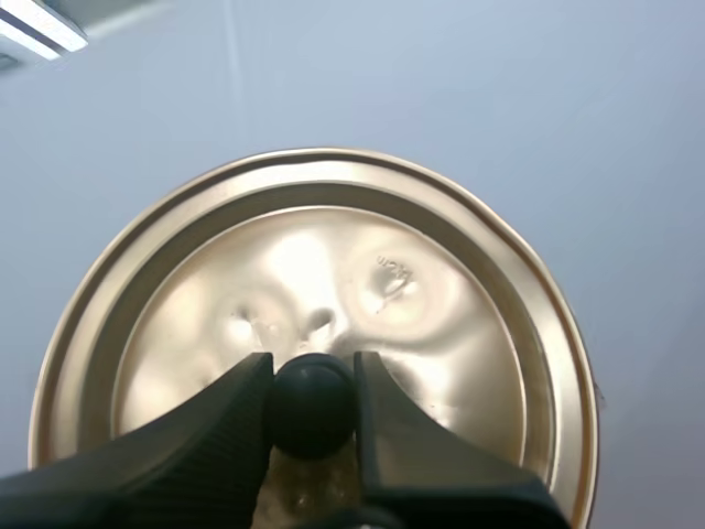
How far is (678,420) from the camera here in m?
0.44

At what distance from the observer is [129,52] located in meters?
0.39

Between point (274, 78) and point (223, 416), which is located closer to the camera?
point (223, 416)

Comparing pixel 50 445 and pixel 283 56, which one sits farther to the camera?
pixel 283 56

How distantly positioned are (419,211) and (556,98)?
293 mm

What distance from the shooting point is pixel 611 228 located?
391 mm

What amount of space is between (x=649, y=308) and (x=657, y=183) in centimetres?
12.0

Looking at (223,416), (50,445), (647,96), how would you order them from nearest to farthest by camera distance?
(223,416) → (50,445) → (647,96)

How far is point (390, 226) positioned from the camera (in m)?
0.15

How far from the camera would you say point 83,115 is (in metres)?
0.38

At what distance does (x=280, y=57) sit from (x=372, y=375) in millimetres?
368

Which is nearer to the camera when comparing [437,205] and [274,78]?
[437,205]

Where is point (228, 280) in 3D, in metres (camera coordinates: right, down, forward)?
(-0.046, 0.006, 0.149)

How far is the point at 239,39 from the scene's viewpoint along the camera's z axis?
396 mm

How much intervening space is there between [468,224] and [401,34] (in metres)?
0.31

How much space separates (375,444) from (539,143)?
363mm

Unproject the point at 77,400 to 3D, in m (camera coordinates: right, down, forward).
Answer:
(-0.092, 0.045, 0.138)

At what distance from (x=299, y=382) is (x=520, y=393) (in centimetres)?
7.5

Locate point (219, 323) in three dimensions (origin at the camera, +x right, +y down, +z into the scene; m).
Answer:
(-0.048, 0.021, 0.146)

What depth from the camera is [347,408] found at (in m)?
0.12

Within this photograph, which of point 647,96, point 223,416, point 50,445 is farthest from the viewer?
point 647,96

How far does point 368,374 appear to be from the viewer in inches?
4.21

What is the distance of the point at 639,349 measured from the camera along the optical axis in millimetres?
420
